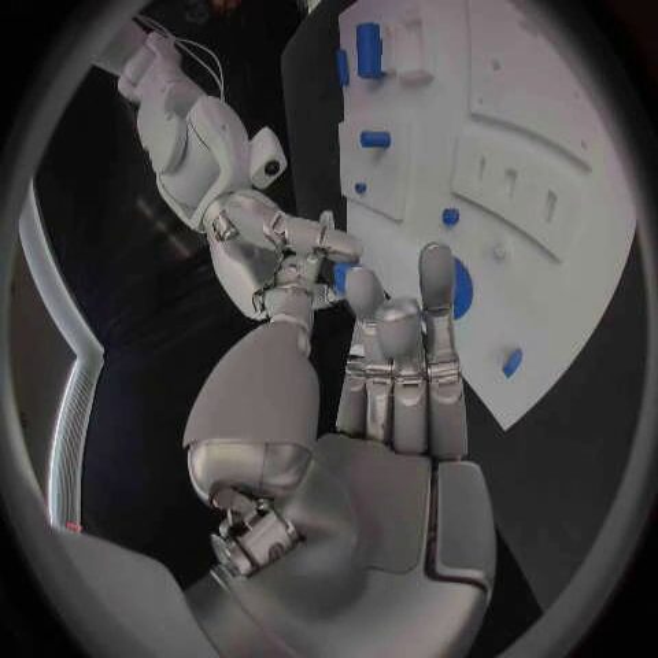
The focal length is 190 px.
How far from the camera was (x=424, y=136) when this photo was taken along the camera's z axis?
0.468 ft

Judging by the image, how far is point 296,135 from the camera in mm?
401

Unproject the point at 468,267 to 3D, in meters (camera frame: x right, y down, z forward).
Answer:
(0.141, -0.051, 0.161)

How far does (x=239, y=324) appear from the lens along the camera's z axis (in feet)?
3.067

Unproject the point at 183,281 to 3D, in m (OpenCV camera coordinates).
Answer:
(-1.161, -0.289, 1.138)

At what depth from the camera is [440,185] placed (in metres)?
0.153

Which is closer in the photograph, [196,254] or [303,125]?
[303,125]

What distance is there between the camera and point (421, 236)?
0.203 m

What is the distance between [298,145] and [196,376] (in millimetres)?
897

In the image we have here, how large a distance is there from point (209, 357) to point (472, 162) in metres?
1.065

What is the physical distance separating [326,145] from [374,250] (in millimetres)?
205

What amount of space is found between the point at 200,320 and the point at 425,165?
125.1 centimetres

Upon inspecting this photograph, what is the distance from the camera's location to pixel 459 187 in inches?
5.15

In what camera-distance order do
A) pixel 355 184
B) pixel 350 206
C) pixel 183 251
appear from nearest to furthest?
pixel 355 184, pixel 350 206, pixel 183 251

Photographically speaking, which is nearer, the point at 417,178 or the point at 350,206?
the point at 417,178

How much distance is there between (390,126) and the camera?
16.0 centimetres

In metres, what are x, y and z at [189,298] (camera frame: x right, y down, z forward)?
(-1.073, -0.182, 1.136)

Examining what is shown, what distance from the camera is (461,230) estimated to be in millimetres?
152

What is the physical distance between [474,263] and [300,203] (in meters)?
0.553

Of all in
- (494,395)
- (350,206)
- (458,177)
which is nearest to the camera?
(458,177)

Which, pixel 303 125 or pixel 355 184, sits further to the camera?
pixel 303 125

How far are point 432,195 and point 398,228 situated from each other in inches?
2.71

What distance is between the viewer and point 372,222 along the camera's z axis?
0.278 m
